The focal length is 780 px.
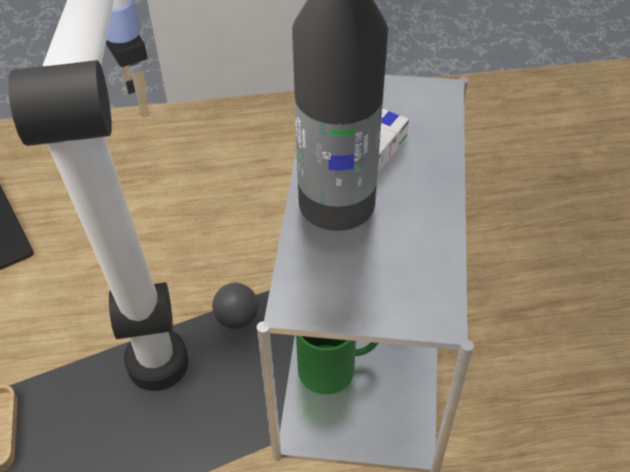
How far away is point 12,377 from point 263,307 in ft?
1.20

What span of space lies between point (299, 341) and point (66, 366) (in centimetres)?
35.2

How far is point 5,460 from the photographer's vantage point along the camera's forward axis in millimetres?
994

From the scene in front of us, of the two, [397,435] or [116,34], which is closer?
[397,435]

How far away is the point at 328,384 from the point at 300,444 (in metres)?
0.09

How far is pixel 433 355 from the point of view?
43.21 inches

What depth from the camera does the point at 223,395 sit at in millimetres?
1071

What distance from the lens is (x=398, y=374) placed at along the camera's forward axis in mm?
1079

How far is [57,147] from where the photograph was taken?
26.77 inches

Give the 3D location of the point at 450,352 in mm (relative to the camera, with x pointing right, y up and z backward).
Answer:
(192, -165, -1113)

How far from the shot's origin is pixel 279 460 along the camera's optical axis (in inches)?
39.75

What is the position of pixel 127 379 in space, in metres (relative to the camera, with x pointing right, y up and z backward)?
(-0.261, -0.200, -1.088)

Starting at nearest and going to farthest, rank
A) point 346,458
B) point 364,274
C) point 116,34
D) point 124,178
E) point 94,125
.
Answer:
point 94,125 < point 364,274 < point 346,458 < point 116,34 < point 124,178

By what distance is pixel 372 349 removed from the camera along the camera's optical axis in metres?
1.07

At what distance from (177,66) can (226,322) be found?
131.4cm

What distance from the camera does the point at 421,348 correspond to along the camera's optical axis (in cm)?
110.6

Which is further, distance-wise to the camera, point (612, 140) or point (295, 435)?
point (612, 140)
